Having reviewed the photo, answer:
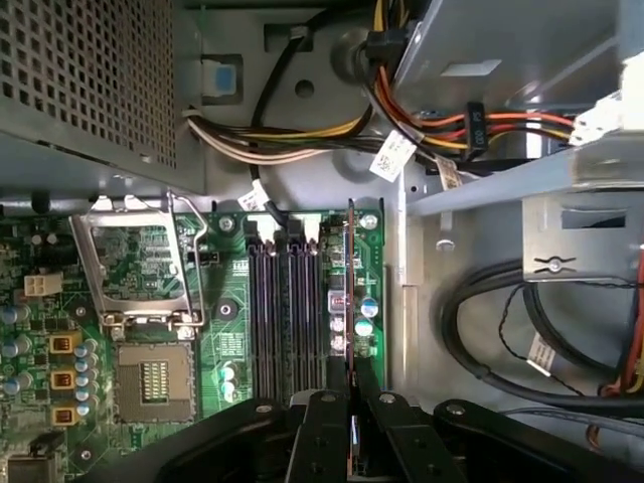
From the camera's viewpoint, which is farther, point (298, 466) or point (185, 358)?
point (185, 358)

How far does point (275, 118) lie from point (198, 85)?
0.138 ft

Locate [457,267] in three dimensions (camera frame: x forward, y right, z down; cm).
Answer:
(21.6, 7.3, 1.1)

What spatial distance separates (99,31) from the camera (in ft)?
0.37

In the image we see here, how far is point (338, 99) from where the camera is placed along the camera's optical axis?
20.8 cm

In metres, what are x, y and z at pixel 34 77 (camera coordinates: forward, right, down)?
(0.086, -0.063, -0.037)

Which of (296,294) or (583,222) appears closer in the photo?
(583,222)

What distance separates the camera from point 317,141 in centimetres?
19.7

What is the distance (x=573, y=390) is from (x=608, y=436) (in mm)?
37

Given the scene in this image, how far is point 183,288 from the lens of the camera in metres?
0.19

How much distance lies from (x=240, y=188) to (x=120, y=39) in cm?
9.4

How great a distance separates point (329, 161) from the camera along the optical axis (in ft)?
0.69

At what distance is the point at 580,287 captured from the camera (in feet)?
0.70

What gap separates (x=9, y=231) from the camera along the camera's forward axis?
20.0 cm

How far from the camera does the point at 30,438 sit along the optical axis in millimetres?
203

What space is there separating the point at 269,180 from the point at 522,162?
0.12 m
